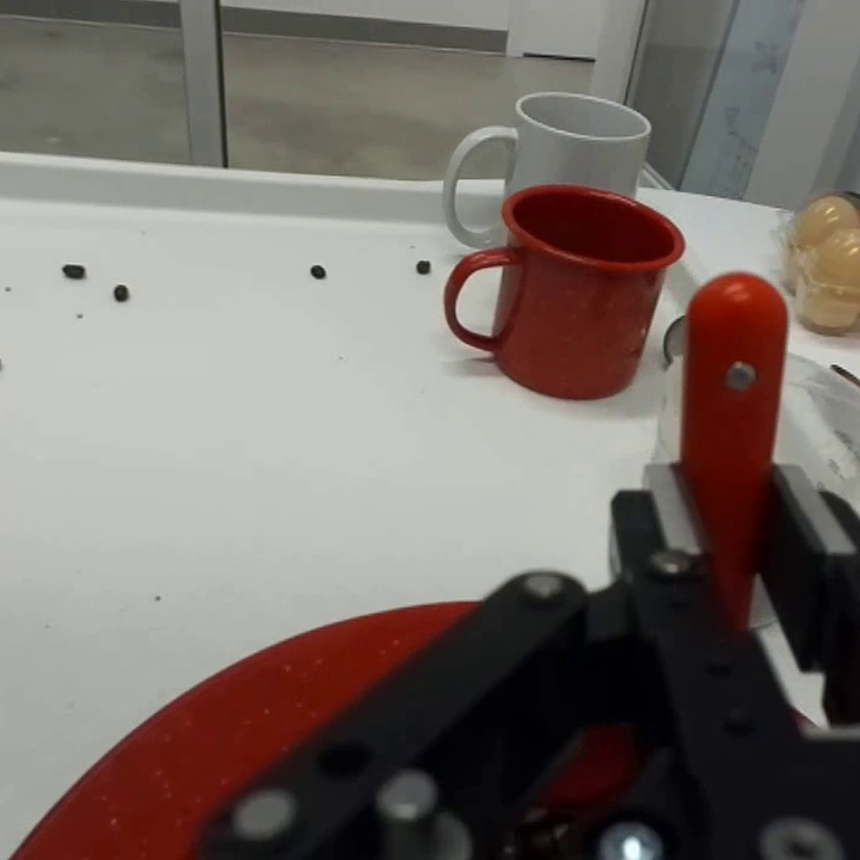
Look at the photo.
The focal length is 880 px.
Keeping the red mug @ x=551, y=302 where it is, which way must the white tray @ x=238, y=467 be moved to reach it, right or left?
Right
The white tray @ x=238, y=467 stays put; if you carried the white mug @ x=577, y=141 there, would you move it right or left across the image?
Left
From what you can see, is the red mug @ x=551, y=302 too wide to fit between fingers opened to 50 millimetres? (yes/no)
Yes
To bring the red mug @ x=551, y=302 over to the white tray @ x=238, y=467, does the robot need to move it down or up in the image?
Down
